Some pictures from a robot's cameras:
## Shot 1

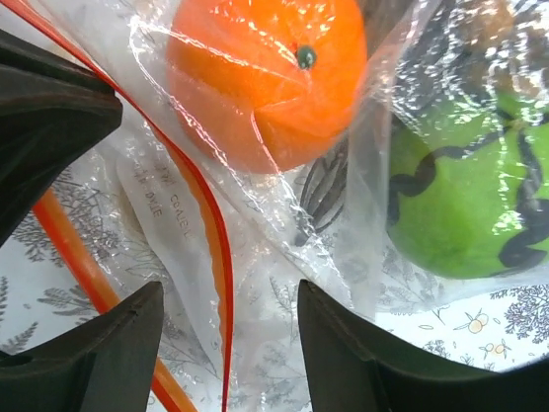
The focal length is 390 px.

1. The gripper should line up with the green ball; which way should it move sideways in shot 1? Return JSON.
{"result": "right"}
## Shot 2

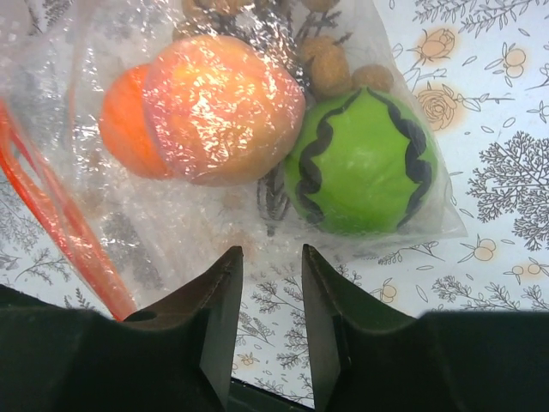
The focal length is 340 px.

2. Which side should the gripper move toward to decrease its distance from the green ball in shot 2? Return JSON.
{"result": "right"}
